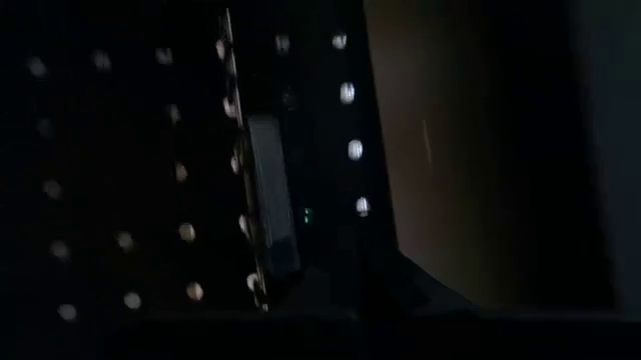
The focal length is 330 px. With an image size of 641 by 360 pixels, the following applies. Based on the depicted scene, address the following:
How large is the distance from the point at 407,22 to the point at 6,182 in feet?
0.769

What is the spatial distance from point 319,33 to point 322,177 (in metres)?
0.082

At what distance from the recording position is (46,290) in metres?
0.168

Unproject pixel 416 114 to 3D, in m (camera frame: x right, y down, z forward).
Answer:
(0.055, -0.039, 0.192)

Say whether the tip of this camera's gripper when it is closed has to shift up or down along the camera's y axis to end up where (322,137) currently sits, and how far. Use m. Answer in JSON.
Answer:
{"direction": "up", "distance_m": 0.043}

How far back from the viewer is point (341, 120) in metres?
0.185

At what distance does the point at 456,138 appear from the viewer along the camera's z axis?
19.6 cm

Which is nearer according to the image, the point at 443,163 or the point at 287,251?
the point at 287,251

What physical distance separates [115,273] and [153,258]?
2.1cm

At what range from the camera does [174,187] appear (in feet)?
0.575

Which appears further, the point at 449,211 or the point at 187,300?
the point at 449,211

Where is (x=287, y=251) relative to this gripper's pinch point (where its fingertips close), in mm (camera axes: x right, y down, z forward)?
(-29, 19, 63)

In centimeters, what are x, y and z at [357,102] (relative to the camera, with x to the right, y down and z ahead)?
(2.0, -4.5, 18.6)

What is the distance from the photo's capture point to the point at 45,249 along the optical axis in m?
0.168

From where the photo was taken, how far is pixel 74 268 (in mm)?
169

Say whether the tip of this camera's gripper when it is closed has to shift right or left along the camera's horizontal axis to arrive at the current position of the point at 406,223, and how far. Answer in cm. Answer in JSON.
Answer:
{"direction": "right", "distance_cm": 3.8}

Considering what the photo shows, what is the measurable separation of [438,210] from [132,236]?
6.73 inches

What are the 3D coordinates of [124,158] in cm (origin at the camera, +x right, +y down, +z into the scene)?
(-10.6, -1.2, 17.3)

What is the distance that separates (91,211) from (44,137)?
0.046m

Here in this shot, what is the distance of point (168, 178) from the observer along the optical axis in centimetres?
17.5

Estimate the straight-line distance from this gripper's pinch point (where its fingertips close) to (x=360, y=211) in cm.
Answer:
7.6

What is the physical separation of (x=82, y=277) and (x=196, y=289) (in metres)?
0.059

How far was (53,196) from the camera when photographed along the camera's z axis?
0.169m

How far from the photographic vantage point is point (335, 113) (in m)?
0.184
